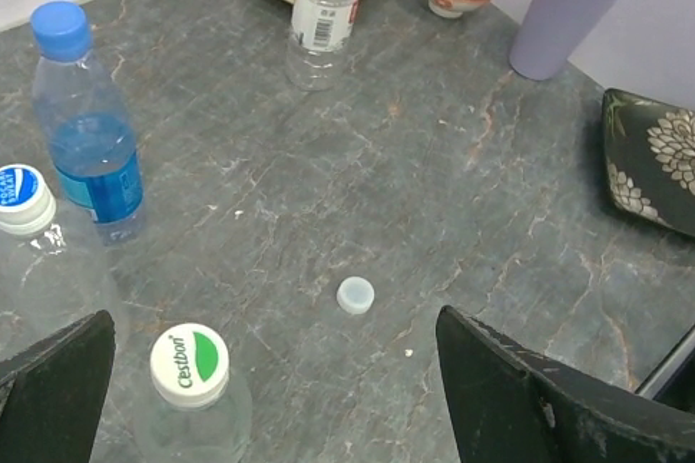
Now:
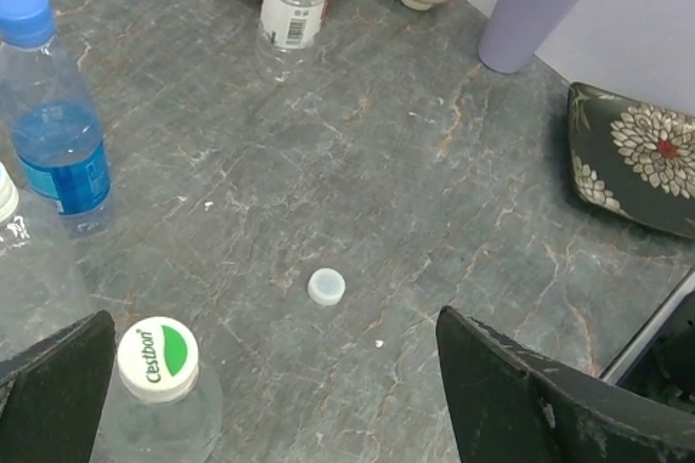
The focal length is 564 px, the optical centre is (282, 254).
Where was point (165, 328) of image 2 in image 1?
[197, 335]
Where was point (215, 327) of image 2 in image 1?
[244, 334]
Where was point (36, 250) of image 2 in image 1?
[71, 257]
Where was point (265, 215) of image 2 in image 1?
[295, 224]
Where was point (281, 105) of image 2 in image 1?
[311, 114]
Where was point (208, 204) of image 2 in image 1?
[238, 212]
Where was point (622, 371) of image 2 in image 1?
[661, 384]
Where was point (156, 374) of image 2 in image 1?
[188, 380]
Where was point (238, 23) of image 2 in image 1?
[268, 34]
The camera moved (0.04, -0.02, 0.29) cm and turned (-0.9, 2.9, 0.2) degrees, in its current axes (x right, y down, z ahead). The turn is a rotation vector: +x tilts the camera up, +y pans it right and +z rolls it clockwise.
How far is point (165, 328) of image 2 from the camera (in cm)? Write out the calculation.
In image 1: (197, 335)
Lens distortion: small
Corrected for the turn = (197, 335) rotated by (0.9, -2.9, -0.2) degrees = (168, 327)
Shift in x = 168 − 165 = 3 px, too small to triangulate
Depth by eye ≈ 22.7 cm
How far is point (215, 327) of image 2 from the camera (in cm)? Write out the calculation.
In image 1: (244, 334)
Lens distortion: small
Corrected for the turn = (244, 334) rotated by (0.9, -2.9, -0.2) degrees = (216, 326)
Shift in x = 216 − 215 = 1 px, too small to triangulate
Depth by eye ≈ 47.4 cm
